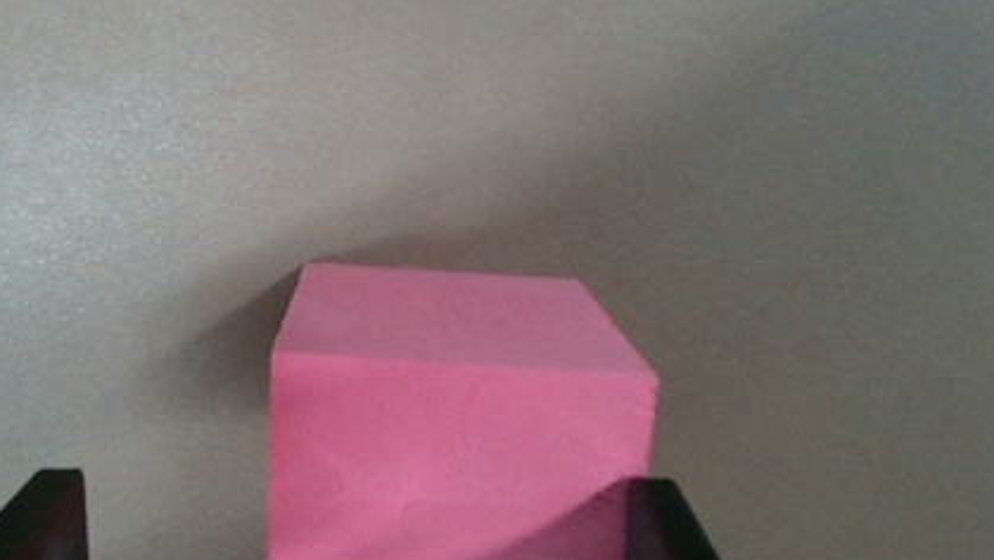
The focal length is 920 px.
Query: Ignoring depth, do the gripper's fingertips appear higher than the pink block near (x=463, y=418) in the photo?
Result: no
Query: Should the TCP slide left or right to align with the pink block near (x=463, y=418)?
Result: right
